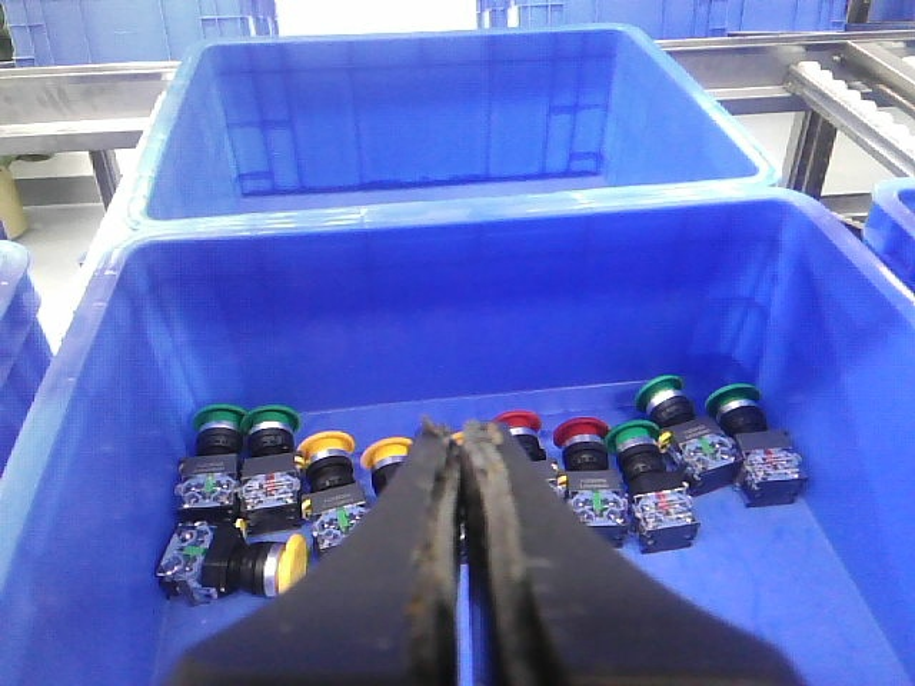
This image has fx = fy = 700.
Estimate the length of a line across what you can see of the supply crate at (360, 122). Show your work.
Real size ≈ 43.1 cm
Edges: (146, 141), (723, 111)
Size in the image = sqrt((723 - 146)^2 + (141 - 111)^2) = 578 px
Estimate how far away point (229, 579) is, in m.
0.393
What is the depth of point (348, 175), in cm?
75.1
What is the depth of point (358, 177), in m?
0.754
